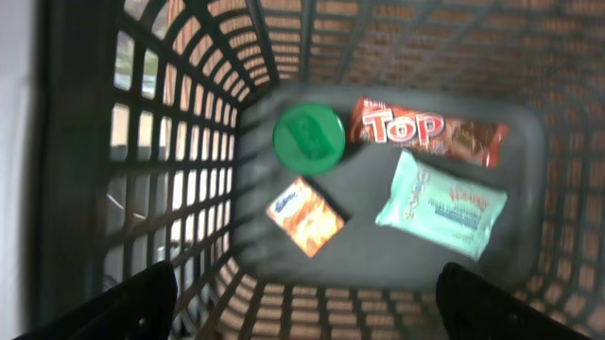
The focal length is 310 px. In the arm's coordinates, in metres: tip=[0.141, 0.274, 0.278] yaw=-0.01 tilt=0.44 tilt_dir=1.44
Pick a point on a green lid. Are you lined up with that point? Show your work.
Green lid: pixel (309, 130)
Where the gripper would land: (291, 198)
Offset right in the picture ≈ 0.015 m
Offset up in the picture ≈ 0.065 m
Picture right, in the arm's axes = (cos(yaw), sin(yaw)) = (cos(-0.01), sin(-0.01)) = (1.000, -0.010)
Picture up, in the arm's axes = (-sin(yaw), cos(yaw)) = (0.010, 1.000)
Move = offset right × picture right + offset up × picture up = 0.015 × (1.000, -0.010) + 0.065 × (0.010, 1.000) = (0.016, 0.065) m
New position = tip + move = (0.141, 0.274) + (0.016, 0.065) = (0.157, 0.339) m
Length of the move = √(0.016² + 0.065²) = 0.067 m
Lined up (within 0.02 m)? 0.067 ≥ 0.02, so no
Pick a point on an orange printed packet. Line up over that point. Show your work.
Orange printed packet: pixel (301, 212)
Where the gripper would land: (291, 198)
Offset right in the picture ≈ 0.011 m
Offset up in the picture ≈ -0.016 m
Picture right, in the arm's axes = (cos(yaw), sin(yaw)) = (cos(-0.01), sin(-0.01)) = (1.000, -0.010)
Picture up, in the arm's axes = (-sin(yaw), cos(yaw)) = (0.010, 1.000)
Move = offset right × picture right + offset up × picture up = 0.011 × (1.000, -0.010) + (-0.016) × (0.010, 1.000) = (0.011, -0.016) m
New position = tip + move = (0.141, 0.274) + (0.011, -0.016) = (0.152, 0.258) m
Length of the move = √(0.011² + (-0.016)²) = 0.019 m
Lined up before the move (within 0.02 m)? 0.019 < 0.02, so yes
